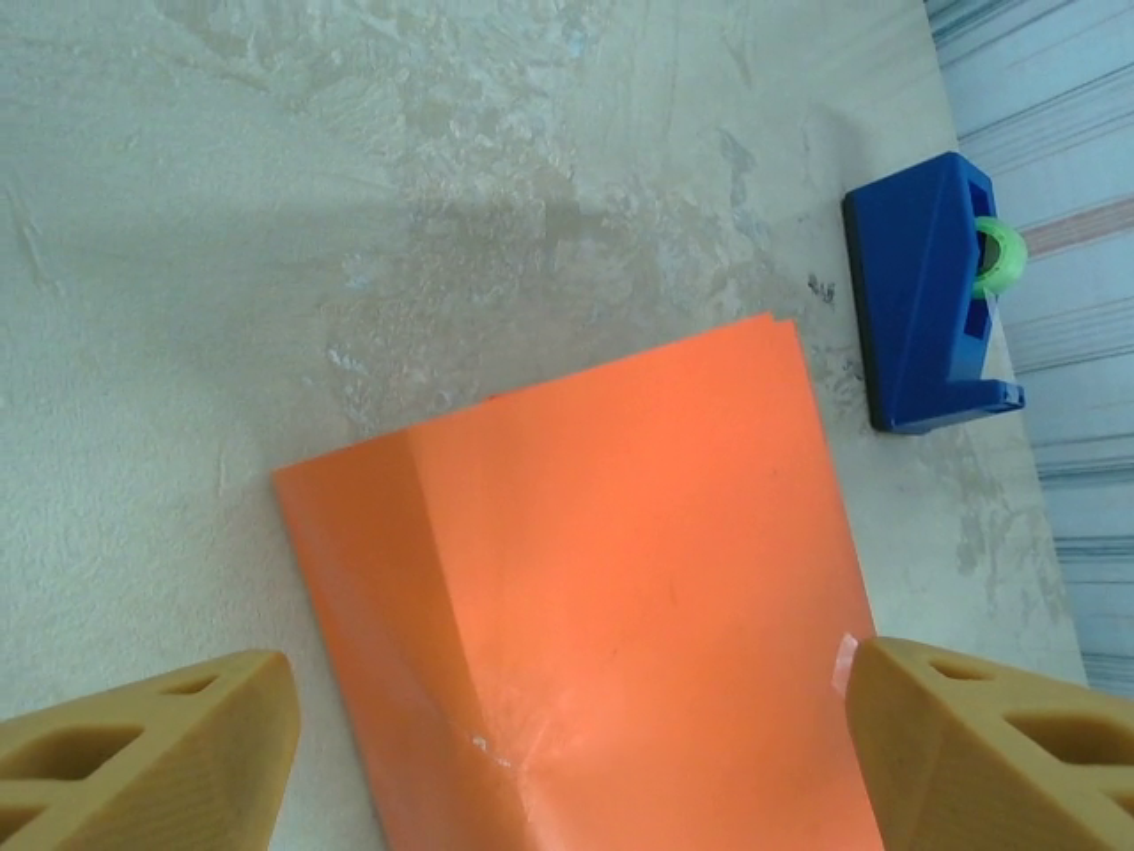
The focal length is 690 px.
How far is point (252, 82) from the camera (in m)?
0.193
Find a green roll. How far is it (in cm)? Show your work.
Pixel: (1005, 249)
Endpoints: (999, 294), (1001, 223)
Size in the image = √((1001 - 999)² + (294 - 223)²) = 71 px
True size ≈ 3.9 cm
Distance = focal length × true size / size in the image = 690 × 3.9 / 71 = 37.9 cm
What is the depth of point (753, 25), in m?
0.393
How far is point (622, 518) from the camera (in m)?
0.156
